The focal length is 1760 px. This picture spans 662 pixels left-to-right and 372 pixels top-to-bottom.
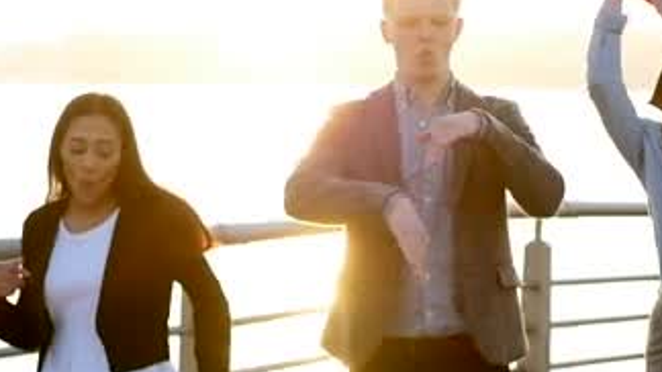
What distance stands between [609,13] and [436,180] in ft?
2.31

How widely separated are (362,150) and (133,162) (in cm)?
53

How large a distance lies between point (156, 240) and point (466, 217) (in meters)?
0.71

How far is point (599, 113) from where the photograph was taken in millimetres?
4441

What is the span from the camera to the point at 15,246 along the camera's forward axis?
544 centimetres

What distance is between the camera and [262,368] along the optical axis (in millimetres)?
6837

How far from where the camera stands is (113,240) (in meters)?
3.97

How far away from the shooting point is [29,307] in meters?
3.98

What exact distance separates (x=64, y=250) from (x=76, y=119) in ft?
0.98

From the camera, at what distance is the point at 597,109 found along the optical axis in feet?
14.5

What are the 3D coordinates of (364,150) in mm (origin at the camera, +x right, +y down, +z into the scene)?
(77, -82, 4054)

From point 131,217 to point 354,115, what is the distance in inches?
22.2

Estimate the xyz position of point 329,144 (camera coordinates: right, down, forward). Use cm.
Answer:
(0, -10, 408)

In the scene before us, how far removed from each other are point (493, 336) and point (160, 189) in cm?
83

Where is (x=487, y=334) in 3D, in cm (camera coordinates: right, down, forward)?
(35, 33, 397)

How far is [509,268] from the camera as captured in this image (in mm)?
4079

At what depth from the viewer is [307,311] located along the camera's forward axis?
23.7 ft

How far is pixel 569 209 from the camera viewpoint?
7922mm
